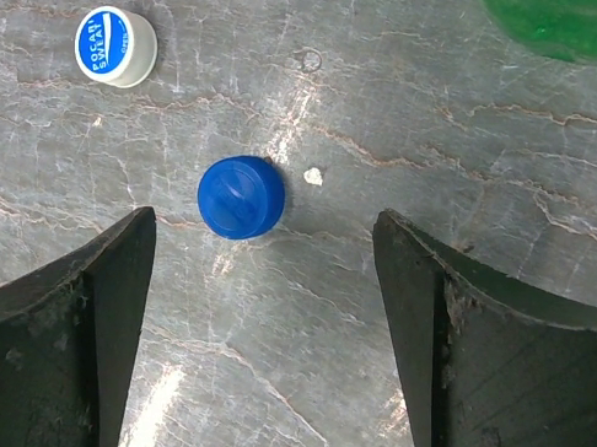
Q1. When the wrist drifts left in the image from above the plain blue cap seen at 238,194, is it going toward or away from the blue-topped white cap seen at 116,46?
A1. Toward

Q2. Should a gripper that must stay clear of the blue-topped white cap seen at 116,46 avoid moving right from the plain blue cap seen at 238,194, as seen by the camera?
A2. No

